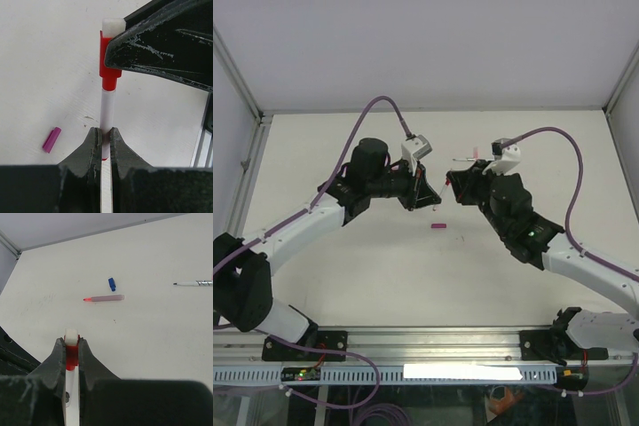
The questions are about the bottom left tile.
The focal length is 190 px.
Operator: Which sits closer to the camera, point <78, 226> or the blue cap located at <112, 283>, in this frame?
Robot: the blue cap located at <112, 283>
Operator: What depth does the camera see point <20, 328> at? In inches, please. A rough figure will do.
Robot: roughly 21 in
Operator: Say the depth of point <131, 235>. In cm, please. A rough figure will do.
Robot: roughly 53 cm
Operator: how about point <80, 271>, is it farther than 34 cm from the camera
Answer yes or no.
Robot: yes
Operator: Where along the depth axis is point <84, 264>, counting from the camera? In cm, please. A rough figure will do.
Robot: roughly 55 cm
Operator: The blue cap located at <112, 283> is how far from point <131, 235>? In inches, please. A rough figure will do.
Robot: roughly 6 in
